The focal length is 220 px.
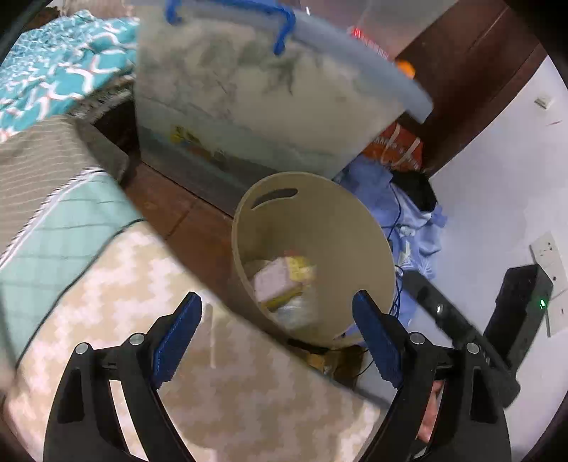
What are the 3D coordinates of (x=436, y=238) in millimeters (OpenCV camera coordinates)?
(530, 1, 597)

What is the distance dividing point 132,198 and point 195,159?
0.572ft

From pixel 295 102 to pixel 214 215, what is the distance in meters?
0.295

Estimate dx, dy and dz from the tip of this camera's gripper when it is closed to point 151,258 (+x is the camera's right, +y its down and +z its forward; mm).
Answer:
(-90, -21, 5)

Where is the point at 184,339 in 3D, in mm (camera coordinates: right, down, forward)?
(-42, 45, 84)

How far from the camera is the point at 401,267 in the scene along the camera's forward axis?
20.27 inches

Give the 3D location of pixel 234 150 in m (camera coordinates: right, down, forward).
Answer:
(-0.066, -0.129, 0.296)

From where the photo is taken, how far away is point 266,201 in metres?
0.281

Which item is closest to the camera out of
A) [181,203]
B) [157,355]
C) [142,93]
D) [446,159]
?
[157,355]

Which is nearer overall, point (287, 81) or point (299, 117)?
point (287, 81)

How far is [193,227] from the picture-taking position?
0.414 meters

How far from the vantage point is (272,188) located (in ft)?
0.868

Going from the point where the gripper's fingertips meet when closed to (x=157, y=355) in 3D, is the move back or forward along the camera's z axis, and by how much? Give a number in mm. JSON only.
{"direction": "back", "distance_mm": 69}

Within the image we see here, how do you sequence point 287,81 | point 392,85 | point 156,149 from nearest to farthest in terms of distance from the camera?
1. point 392,85
2. point 287,81
3. point 156,149

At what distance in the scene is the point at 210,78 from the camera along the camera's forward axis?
0.212 metres

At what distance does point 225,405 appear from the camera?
0.355 ft

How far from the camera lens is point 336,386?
139 mm

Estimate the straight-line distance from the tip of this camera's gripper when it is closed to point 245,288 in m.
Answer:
0.046

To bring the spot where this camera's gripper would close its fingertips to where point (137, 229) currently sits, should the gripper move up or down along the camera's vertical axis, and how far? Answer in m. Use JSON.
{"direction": "up", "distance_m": 0.042}

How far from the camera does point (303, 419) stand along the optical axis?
11.9 cm

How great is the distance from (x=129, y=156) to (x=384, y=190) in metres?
0.718

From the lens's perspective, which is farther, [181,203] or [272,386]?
[181,203]

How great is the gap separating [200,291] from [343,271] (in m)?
0.245

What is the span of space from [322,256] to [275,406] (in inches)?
10.60

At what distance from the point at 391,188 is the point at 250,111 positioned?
57.7cm

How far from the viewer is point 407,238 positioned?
22.52 inches

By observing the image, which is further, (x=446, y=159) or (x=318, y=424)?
(x=446, y=159)
